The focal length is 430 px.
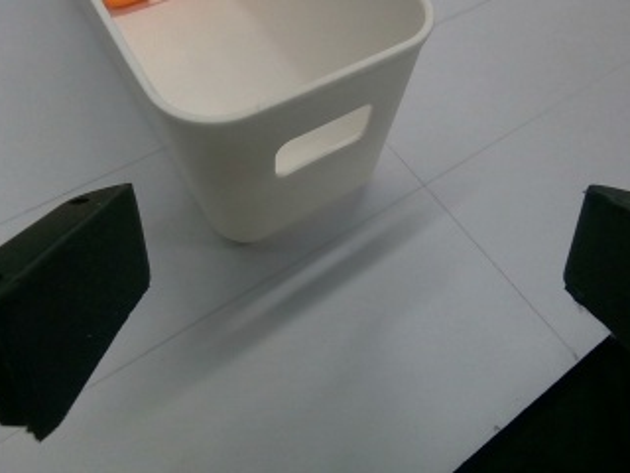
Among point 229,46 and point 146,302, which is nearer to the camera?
point 146,302

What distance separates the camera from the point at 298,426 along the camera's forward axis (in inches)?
6.67

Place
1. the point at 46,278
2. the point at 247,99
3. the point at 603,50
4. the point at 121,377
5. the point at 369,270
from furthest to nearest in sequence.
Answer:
1. the point at 603,50
2. the point at 247,99
3. the point at 369,270
4. the point at 121,377
5. the point at 46,278

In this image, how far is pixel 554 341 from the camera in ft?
0.613

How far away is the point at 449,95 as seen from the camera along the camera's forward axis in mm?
250

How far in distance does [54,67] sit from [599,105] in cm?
32.2

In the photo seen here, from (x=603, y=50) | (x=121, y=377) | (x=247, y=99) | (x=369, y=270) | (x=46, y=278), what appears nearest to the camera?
(x=46, y=278)

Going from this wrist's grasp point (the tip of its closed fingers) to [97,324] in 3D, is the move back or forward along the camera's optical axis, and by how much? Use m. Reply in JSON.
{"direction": "back", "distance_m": 0.033}

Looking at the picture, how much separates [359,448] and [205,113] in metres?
0.183

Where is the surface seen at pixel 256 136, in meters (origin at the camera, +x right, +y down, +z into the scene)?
(-0.017, -0.029, 0.128)

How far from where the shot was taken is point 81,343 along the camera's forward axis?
71mm

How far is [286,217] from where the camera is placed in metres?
0.192

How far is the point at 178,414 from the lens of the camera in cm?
17.0

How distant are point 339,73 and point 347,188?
0.272ft

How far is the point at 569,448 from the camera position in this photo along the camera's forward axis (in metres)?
0.169

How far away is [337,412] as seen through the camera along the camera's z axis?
172 millimetres

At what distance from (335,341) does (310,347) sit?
0.011 meters

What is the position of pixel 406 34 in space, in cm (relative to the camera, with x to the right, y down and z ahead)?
(3.4, -7.4, 15.5)

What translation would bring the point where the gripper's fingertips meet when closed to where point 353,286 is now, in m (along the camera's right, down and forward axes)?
(0.009, 0.028, 0.088)

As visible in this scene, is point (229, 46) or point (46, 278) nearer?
point (46, 278)

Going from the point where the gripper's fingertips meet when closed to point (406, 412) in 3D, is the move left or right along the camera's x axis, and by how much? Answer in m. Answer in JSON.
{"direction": "right", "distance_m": 0.029}

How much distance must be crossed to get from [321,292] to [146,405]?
85mm

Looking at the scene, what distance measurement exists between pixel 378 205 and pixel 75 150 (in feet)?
0.521

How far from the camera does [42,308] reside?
0.063 meters

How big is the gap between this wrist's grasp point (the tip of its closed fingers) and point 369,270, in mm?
96

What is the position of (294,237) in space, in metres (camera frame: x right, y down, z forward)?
(-0.010, 0.001, 0.206)

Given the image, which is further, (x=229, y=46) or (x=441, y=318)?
(x=229, y=46)
